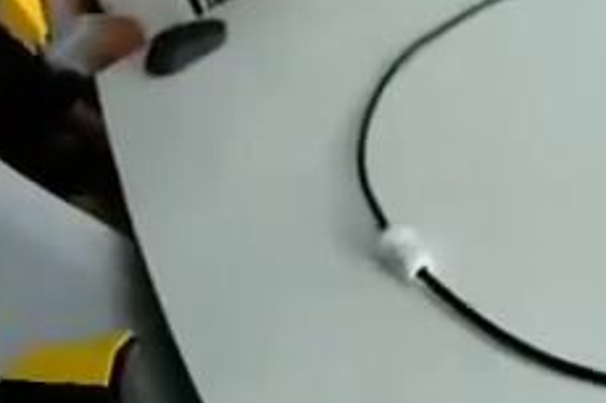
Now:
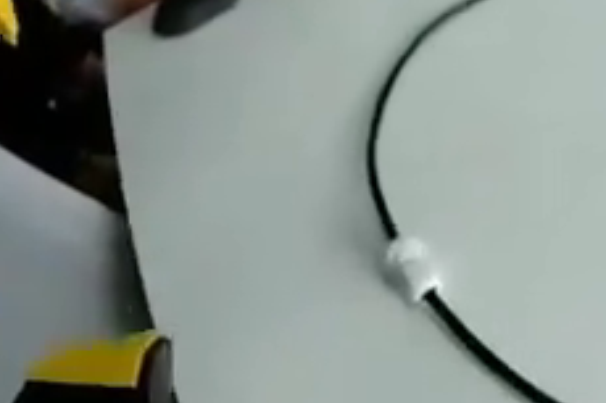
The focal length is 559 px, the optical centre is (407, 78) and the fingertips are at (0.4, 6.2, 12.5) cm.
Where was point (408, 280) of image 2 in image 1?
[401, 262]
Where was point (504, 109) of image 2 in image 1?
[478, 118]
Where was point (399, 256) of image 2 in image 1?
[391, 242]
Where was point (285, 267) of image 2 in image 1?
[289, 263]
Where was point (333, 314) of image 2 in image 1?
[334, 301]
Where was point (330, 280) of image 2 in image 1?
[329, 271]
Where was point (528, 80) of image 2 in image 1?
[498, 92]
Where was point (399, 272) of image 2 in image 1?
[392, 256]
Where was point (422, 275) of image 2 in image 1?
[414, 255]
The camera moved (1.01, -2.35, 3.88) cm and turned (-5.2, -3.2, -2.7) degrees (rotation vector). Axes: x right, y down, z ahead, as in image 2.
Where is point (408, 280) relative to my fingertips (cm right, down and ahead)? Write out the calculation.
Match in image 1: (401, 262)
Lens distortion: small
Without the rotation = (401, 262) rotated by (5.2, 3.2, 2.7) degrees = (425, 208)
Shift in y = 208 - 280 = -72 px
Pixels from centre = 208 - 78 = 130 px
Depth = (focal length * move down - pixels from centre * move ahead) / shift = (559 * (-2.35) - 130 * 3.88) / (-72) = (-1313.65 - 504.4) / (-72) = -1818.05 / (-72) = 25.3 cm
Right of the camera: about 0.0 cm
Down from the camera: about 9.6 cm
Offset = (right, down, depth) - fingertips = (0.0, 9.6, 25.3) - (0.4, 6.2, 12.5) = (-0.4, 3.4, 12.8) cm
Between the fingers? no
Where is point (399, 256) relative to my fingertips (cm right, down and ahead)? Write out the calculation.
Match in image 1: (391, 242)
Lens distortion: small
Without the rotation = (391, 242) rotated by (5.2, 3.2, 2.7) degrees = (416, 188)
Shift in y = 188 - 256 = -68 px
Pixels from centre = 188 - 78 = 110 px
Depth = (focal length * move down - pixels from centre * move ahead) / shift = (559 * (-2.35) - 110 * 3.88) / (-68) = (-1313.65 - 426.8) / (-68) = -1740.45 / (-68) = 25.6 cm
Right of the camera: about -0.4 cm
Down from the camera: about 8.5 cm
Offset = (right, down, depth) - fingertips = (-0.4, 8.5, 25.6) - (0.4, 6.2, 12.5) = (-0.8, 2.3, 13.1) cm
Between the fingers? no
